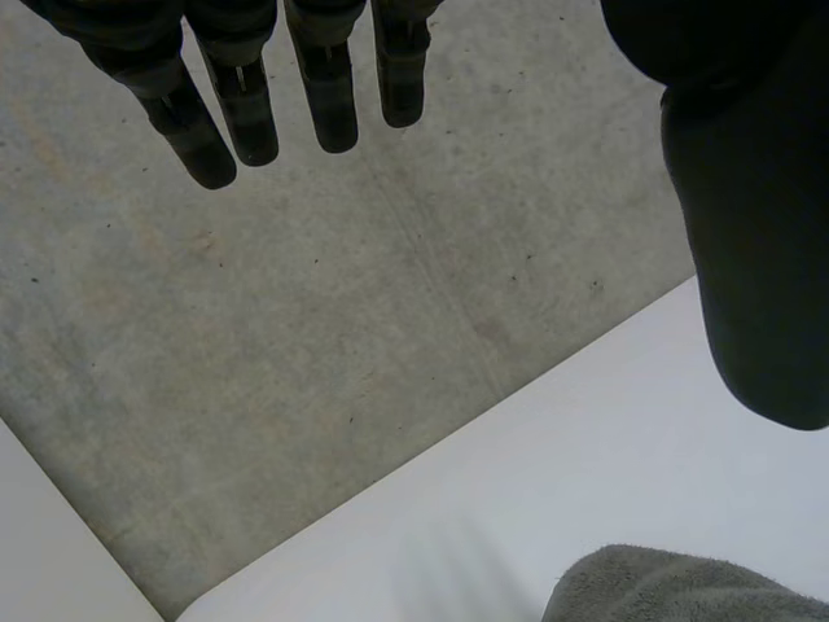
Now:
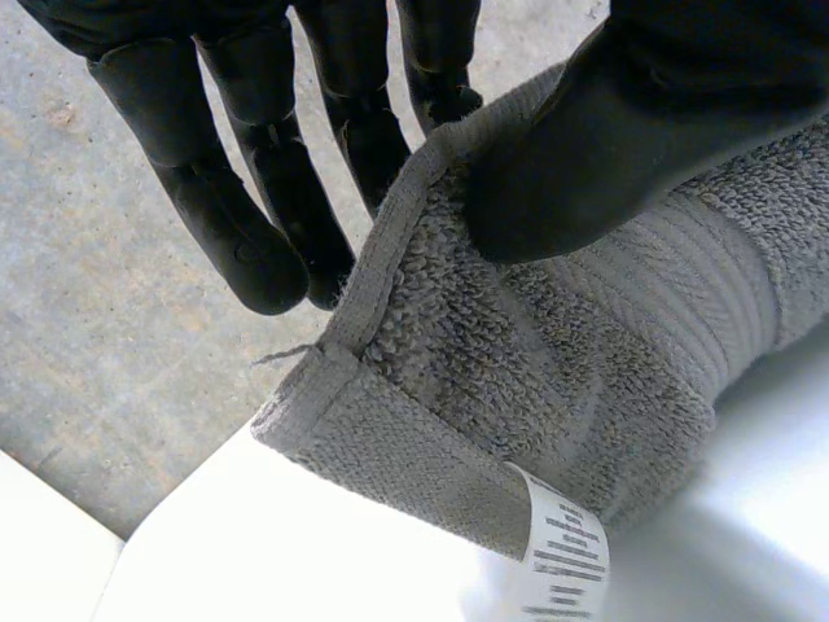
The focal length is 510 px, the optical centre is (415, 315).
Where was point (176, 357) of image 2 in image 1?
[250, 462]
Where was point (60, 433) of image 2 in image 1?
[136, 514]
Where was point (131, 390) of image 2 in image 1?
[204, 486]
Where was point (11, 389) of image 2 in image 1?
[105, 468]
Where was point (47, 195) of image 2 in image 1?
[175, 306]
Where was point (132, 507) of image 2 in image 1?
[180, 590]
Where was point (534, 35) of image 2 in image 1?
[630, 220]
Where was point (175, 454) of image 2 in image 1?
[228, 550]
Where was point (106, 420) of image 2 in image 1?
[177, 508]
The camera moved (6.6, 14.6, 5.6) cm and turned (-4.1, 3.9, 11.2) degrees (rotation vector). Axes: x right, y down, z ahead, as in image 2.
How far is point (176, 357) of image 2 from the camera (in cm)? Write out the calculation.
In image 1: (250, 462)
Lens distortion: small
With the camera's turn undone = (250, 462) rotated by (4.1, -3.9, -11.2) degrees = (243, 459)
Disparity in y = 459 - 357 = 102 px
Pixels from centre = 459 - 315 = 144 px
Depth = (focal length · move down - pixels from centre · move ahead) / disparity = (510 · 14.6 - 144 · 5.6) / 102 = (7446 - 806.4) / 102 = 6639.6 / 102 = 65.1 cm
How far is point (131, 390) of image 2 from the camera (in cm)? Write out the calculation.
In image 1: (204, 486)
Lens distortion: small
With the camera's turn undone = (204, 486) rotated by (4.1, -3.9, -11.2) degrees = (202, 492)
Disparity in y = 492 - 390 = 102 px
Pixels from centre = 492 - 315 = 177 px
Depth = (focal length · move down - pixels from centre · move ahead) / disparity = (510 · 14.6 - 177 · 5.6) / 102 = (7446 - 991.2) / 102 = 6454.8 / 102 = 63.3 cm
